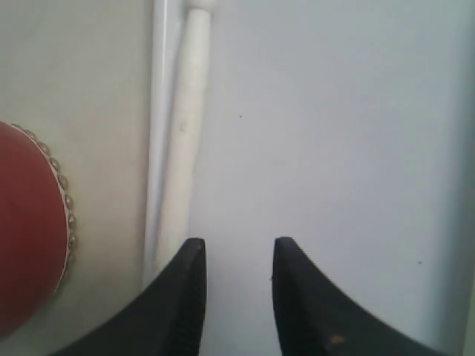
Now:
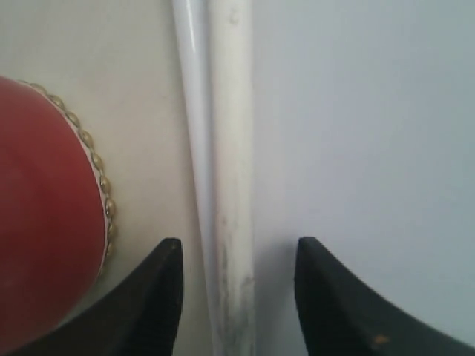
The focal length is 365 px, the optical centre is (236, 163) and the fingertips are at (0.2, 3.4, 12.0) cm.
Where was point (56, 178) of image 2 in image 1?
[35, 214]
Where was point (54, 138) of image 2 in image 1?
[39, 180]
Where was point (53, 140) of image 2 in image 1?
[37, 182]
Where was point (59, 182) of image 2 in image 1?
[38, 217]
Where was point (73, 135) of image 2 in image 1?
[53, 178]
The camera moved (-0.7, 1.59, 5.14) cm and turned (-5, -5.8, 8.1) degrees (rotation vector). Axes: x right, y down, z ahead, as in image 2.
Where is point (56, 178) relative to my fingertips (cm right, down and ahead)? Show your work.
Same point in image 1: (35, 214)
Lens distortion: small
Without the rotation = (35, 214) rotated by (5, 5.8, -8.1) degrees = (89, 204)
Parallax in x = 89 − 56 = 33 px
Pixels from centre = 89 − 236 = -147 px
Depth = (focal length × move right − pixels from centre × move ahead) / parallax = (365 × (-0.7) − (-147) × 5.14) / 33 = (-255.5 − (-755.58)) / 33 = 500.08 / 33 = 15.2 cm
Right of the camera = (x − centre x) × depth / focal length = (56 − 236) × 15.2 / 365 = -7.5 cm
Down from the camera = (y − centre y) × depth / focal length = (178 − 163) × 15.2 / 365 = 0.6 cm
Offset = (right, down, depth) − fingertips = (-7.5, 0.6, 15.2) − (0.2, 3.4, 12.0) = (-7.7, -2.8, 3.2) cm
Between the fingers? no
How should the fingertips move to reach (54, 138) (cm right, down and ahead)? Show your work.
Same point in image 1: (39, 180)
Lens distortion: small
Without the rotation = (39, 180) rotated by (5, 5.8, -8.1) degrees = (87, 172)
Parallax in y = 172 − 138 = 34 px
Pixels from centre = 172 − 163 = 9 px
Depth = (focal length × move down − pixels from centre × move ahead) / parallax = (365 × 1.59 − 9 × 5.14) / 34 = (580.35 − 46.26) / 34 = 534.09 / 34 = 15.7 cm
Right of the camera = (x − centre x) × depth / focal length = (54 − 236) × 15.7 / 365 = -7.8 cm
Down from the camera = (y − centre y) × depth / focal length = (138 − 163) × 15.7 / 365 = -1.1 cm
Offset = (right, down, depth) − fingertips = (-7.8, -1.1, 15.7) − (0.2, 3.4, 12.0) = (-8.0, -4.5, 3.7) cm
Between the fingers? no
